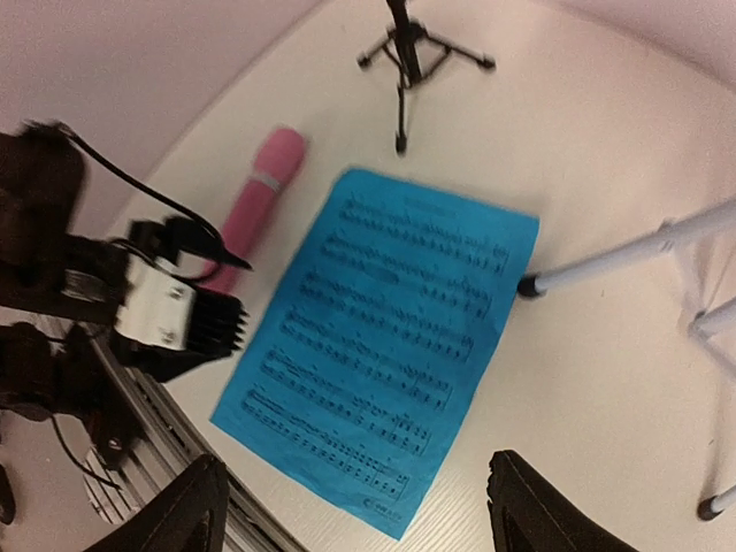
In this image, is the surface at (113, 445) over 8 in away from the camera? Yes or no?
yes
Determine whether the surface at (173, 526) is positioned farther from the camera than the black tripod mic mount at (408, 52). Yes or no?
no
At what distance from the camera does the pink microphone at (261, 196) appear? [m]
0.394 m
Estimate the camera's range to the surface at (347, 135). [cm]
42.8 cm
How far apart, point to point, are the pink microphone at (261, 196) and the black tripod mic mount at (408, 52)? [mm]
214 mm
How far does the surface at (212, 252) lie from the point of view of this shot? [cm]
27.4 cm
